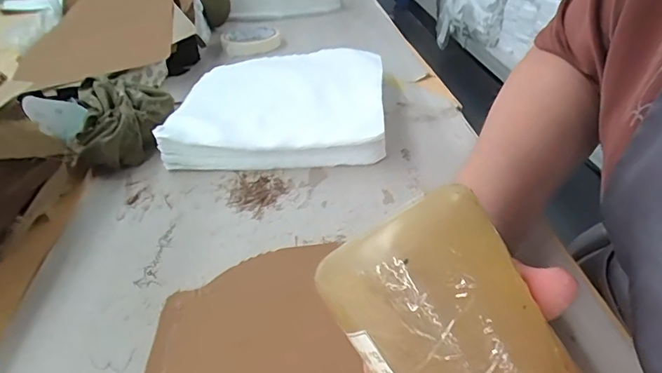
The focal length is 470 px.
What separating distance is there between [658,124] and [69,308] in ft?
1.147

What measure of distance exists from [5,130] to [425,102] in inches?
15.93

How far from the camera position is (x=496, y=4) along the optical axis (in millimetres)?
2512

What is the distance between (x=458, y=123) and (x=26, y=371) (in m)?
0.418

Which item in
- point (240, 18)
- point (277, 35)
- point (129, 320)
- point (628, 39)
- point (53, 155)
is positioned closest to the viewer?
point (628, 39)

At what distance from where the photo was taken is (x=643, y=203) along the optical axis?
0.669 ft

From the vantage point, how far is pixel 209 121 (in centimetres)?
44.9

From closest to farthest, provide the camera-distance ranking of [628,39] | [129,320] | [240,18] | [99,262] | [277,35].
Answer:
[628,39], [129,320], [99,262], [277,35], [240,18]

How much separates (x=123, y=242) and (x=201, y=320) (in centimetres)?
11.4

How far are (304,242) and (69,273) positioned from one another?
16.7cm

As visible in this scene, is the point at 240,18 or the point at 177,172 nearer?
the point at 177,172

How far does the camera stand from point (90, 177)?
44.7 centimetres

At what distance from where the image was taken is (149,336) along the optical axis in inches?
11.18

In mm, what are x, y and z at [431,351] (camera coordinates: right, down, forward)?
(30, 49, 139)

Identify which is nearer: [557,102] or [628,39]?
[628,39]

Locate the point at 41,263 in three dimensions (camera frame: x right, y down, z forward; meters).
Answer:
(-0.211, 0.056, 0.340)

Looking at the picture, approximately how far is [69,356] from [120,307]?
40mm

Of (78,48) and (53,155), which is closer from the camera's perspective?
(53,155)

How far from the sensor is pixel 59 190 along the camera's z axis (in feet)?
1.327

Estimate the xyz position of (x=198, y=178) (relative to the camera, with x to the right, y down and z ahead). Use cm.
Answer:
(-12.2, -0.7, 42.9)

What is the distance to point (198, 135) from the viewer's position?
43.0 centimetres

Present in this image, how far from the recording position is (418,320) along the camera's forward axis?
140 millimetres

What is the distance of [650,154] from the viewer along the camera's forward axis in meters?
0.212
